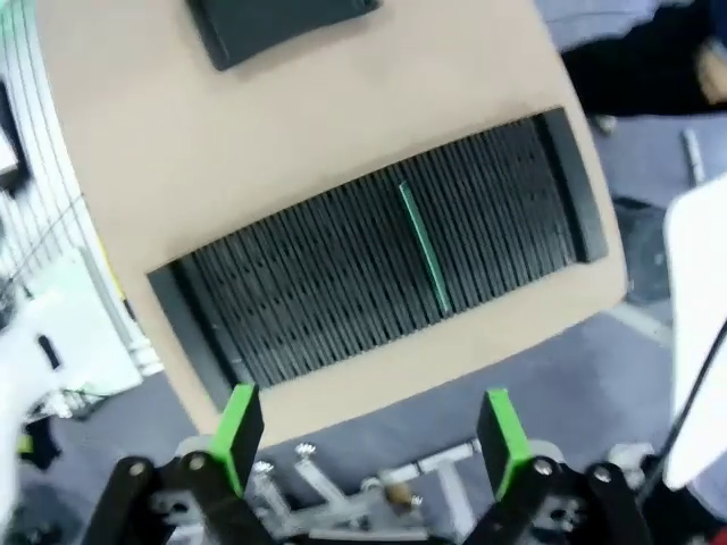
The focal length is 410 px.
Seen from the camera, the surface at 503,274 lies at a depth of 43.3 cm.
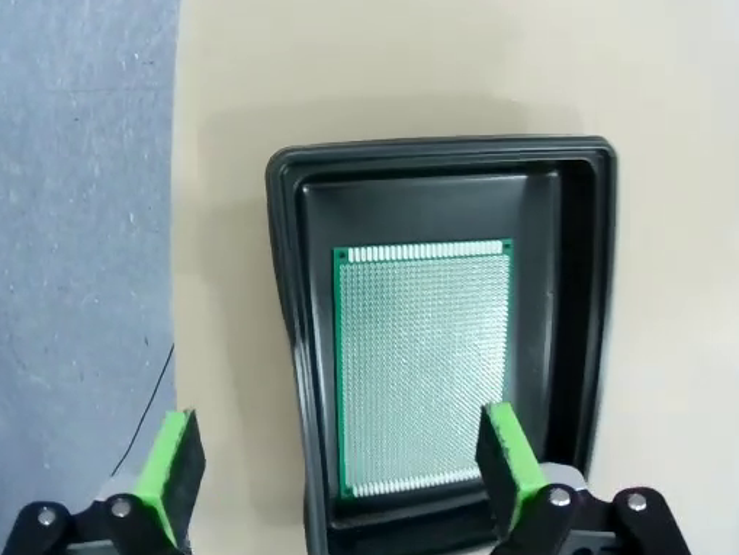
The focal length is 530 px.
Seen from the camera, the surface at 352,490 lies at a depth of 23.5 cm.
